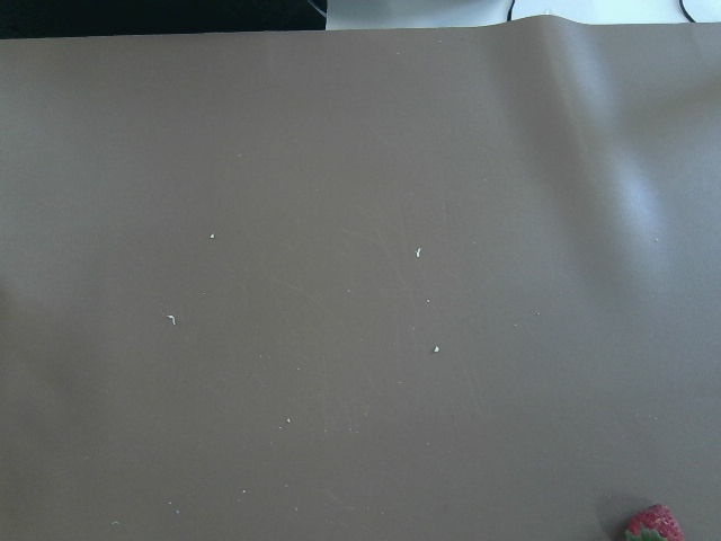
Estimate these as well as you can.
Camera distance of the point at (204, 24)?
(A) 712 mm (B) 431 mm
B
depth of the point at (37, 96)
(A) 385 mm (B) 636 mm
A
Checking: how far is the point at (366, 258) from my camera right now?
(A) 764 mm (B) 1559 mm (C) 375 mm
C
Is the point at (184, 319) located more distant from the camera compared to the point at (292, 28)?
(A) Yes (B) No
B
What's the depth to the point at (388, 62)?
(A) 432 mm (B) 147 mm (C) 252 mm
A
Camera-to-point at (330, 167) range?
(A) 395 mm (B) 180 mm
A
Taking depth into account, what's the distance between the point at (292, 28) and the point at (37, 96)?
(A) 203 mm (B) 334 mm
A
